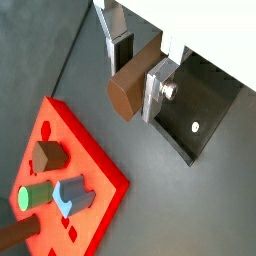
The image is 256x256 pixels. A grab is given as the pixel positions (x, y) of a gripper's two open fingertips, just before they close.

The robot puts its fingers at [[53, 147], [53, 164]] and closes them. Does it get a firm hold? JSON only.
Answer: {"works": false, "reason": "too_narrow"}

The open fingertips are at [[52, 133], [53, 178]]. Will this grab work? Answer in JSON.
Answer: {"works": true}

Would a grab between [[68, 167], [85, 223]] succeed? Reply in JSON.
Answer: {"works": true}

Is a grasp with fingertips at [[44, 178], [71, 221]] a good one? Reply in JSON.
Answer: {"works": false, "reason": "misses"}

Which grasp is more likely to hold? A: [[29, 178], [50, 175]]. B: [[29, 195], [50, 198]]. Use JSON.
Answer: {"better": "B", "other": "slips"}

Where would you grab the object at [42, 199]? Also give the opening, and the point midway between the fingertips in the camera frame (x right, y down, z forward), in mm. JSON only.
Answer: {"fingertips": [[37, 175], [40, 213]], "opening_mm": 54, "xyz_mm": [-167, 95, 302]}

